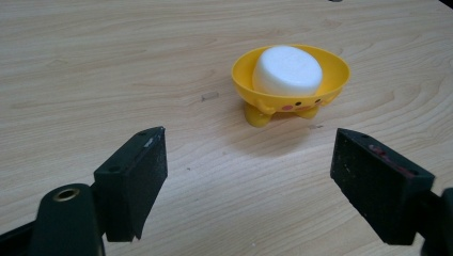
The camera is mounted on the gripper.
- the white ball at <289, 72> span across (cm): 6.5
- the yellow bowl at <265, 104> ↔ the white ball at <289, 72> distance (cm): 3.7
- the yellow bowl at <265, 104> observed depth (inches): 8.5
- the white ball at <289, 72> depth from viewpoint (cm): 21.4
